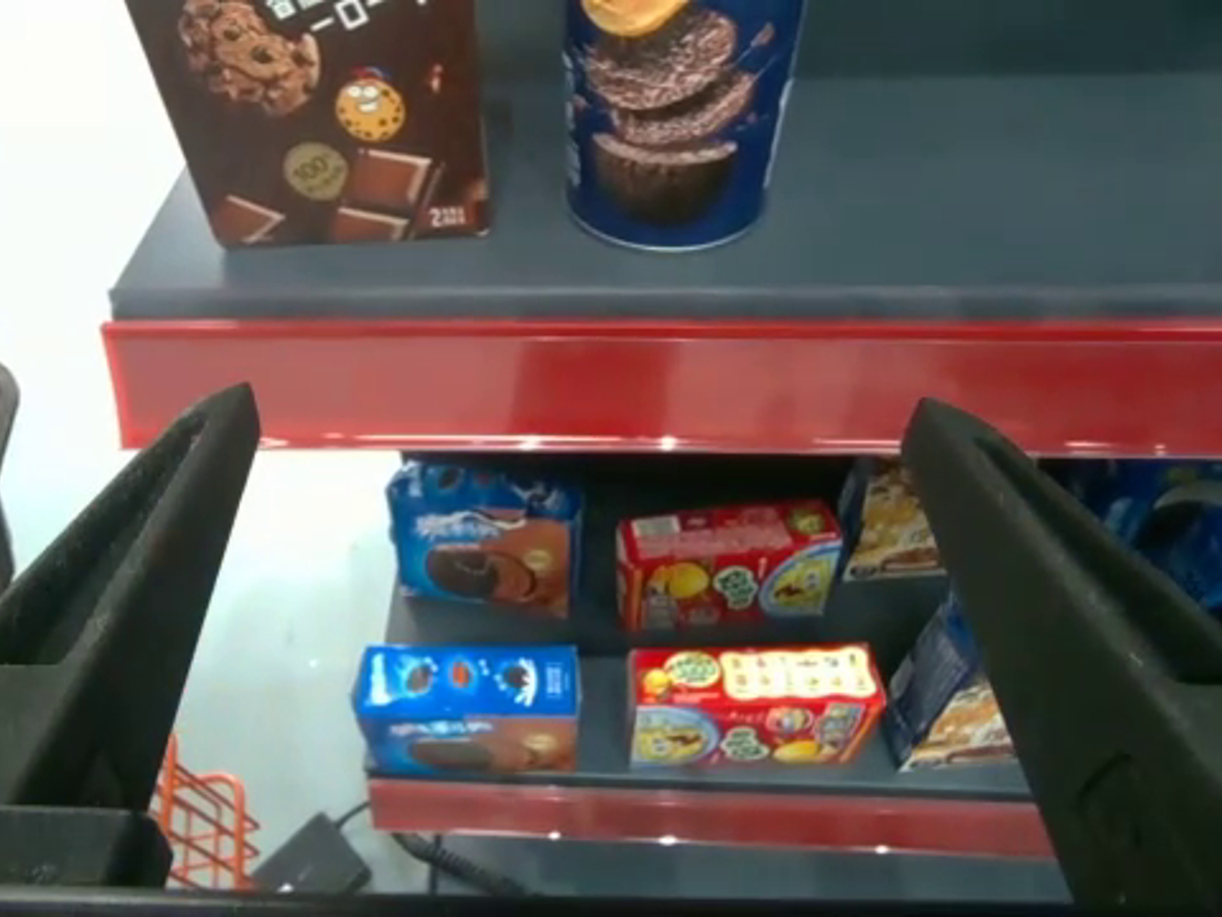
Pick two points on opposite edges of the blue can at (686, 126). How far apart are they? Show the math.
True span: about 5.5 cm
Endpoints: (571, 126), (777, 126)
Span in the image = 777 - 571 = 206 px
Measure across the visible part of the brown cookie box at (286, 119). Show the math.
True span: about 8.5 cm
Endpoints: (173, 124), (478, 113)
Span in the image = sqrt((478 - 173)^2 + (124 - 113)^2) = 305 px
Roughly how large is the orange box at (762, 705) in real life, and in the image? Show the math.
True span: about 13.9 cm
Endpoints: (635, 709), (884, 702)
Span in the image = sqrt((884 - 635)^2 + (709 - 702)^2) = 249 px
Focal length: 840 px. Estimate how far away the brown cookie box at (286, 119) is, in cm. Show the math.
Depth = focal length * true span / span in the image = 840 * 8.5 / 305 = 23.4 cm
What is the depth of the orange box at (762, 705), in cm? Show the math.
Depth = focal length * true span / span in the image = 840 * 13.9 / 249 = 46.9 cm
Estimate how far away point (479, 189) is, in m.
0.241
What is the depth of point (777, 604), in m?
0.563
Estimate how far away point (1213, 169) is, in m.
0.263
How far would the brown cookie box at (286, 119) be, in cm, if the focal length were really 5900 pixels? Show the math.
Depth = focal length * true span / span in the image = 5900 * 8.5 / 305 = 164.4 cm
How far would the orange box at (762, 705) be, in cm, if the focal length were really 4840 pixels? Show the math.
Depth = focal length * true span / span in the image = 4840 * 13.9 / 249 = 270.2 cm
